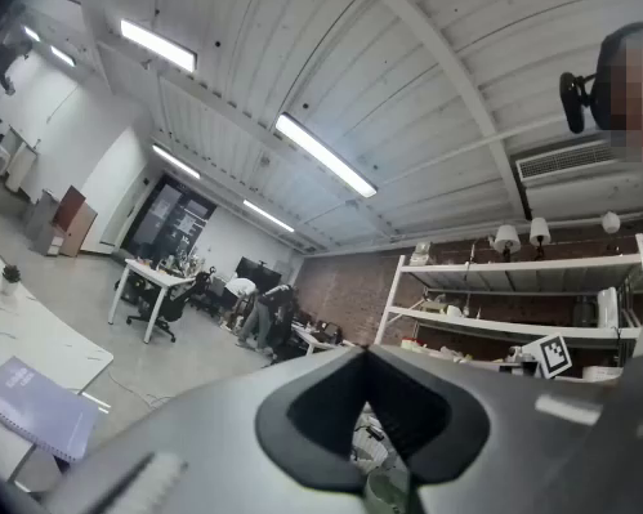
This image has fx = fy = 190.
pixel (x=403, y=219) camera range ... 281 cm.
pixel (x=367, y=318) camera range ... 284 cm.
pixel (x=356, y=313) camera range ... 312 cm.
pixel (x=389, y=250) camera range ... 318 cm.
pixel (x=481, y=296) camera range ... 154 cm.
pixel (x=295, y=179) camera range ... 307 cm.
